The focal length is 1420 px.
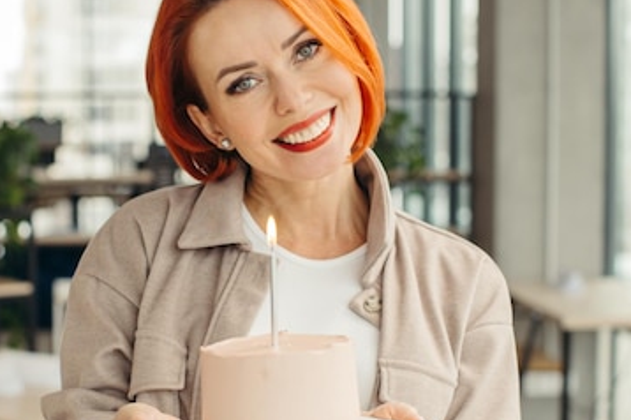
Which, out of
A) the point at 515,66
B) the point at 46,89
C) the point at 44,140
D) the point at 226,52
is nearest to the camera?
the point at 226,52

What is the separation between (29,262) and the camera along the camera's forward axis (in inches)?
204

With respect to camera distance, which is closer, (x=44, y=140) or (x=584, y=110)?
(x=584, y=110)

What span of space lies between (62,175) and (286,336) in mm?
10205

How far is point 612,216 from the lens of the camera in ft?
32.5

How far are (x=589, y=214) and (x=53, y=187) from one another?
15.6 ft

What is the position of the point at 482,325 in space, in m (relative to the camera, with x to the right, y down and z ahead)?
(0.16, 0.11, 1.42)

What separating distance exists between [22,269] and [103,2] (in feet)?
25.3

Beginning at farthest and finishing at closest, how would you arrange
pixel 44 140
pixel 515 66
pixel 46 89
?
pixel 46 89 → pixel 44 140 → pixel 515 66

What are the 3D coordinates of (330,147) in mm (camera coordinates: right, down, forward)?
(14, -59, 1348)

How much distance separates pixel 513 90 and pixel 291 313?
18.0 ft

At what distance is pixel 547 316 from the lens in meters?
6.05

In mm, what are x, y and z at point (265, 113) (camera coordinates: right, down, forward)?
(-47, -91, 1345)

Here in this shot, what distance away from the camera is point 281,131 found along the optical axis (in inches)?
52.9

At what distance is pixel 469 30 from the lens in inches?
497

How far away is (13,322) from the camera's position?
5.28 m

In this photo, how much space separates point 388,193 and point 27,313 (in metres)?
3.94

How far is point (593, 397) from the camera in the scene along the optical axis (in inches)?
266

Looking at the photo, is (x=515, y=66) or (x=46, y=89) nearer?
(x=515, y=66)

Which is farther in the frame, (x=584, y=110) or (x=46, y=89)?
(x=46, y=89)

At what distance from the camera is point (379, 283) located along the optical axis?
1.43 m

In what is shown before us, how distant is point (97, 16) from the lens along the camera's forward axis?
43.0 ft

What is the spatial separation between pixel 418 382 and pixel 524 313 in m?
5.57
